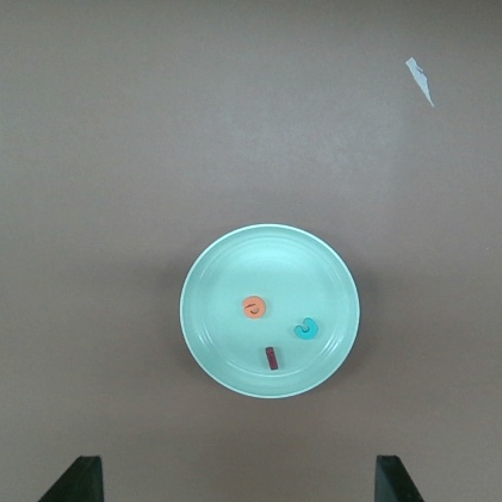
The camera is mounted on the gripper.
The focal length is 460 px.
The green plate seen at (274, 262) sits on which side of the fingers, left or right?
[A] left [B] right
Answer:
B
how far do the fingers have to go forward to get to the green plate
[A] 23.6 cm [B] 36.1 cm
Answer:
B
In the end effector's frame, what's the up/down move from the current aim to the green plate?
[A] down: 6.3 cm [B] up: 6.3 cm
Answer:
B
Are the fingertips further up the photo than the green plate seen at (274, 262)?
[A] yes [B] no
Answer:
B
